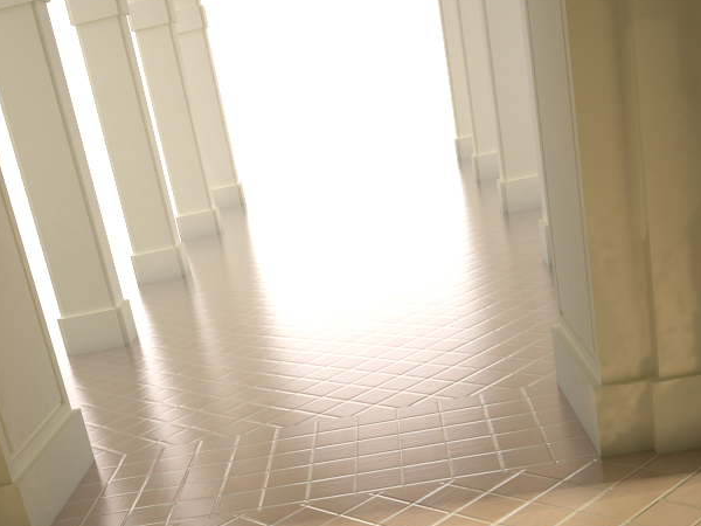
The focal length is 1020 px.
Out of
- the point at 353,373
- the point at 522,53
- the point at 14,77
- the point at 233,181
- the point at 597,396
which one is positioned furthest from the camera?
the point at 233,181

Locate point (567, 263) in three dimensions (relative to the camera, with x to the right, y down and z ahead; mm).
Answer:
(1345, 19, 6623)

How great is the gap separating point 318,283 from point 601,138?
23.5ft

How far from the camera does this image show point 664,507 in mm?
5220

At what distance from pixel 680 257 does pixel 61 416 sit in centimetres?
429

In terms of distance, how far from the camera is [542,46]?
21.2 feet

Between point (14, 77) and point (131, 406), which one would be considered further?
point (14, 77)

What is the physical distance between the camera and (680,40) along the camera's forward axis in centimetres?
553

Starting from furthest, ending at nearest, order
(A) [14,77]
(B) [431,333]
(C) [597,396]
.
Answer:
(A) [14,77], (B) [431,333], (C) [597,396]

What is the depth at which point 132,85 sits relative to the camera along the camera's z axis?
48.0 feet

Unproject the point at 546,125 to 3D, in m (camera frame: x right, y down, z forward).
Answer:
(1.20, -0.82, 6.74)

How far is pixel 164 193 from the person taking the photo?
15.0 m

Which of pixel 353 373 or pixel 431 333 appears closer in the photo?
pixel 353 373

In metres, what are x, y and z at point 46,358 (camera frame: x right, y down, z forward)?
(-2.17, 0.66, 7.21)

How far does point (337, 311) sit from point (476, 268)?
5.79ft

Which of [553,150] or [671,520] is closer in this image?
[671,520]

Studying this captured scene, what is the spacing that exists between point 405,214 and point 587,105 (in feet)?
35.8

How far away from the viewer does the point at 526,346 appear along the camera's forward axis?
8.45 m

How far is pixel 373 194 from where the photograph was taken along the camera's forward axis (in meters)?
19.8

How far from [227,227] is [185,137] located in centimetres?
184

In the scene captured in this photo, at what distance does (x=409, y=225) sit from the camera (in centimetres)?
1554

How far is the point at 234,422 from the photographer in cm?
789

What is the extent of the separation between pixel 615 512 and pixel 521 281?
5567 millimetres
